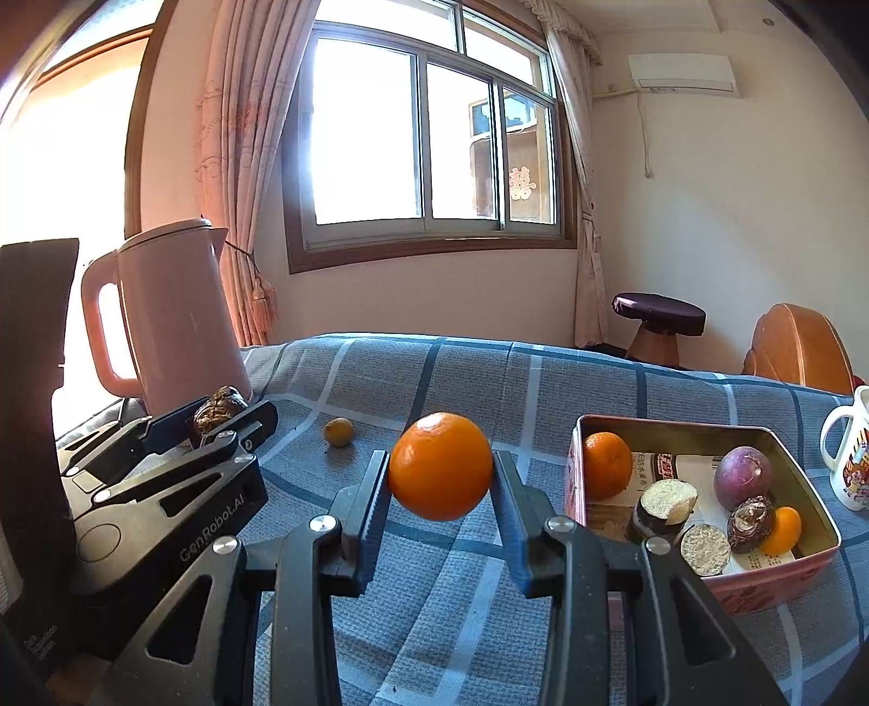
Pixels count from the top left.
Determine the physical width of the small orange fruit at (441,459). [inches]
Looks like 1.4 in.
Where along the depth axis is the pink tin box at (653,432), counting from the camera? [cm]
22.3 cm, roughly.
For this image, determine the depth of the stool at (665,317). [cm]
About 148.5 cm from the camera.
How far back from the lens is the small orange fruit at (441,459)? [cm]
Around 10.3 cm.
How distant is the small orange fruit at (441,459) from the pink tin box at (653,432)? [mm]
My estimate is 208 mm.
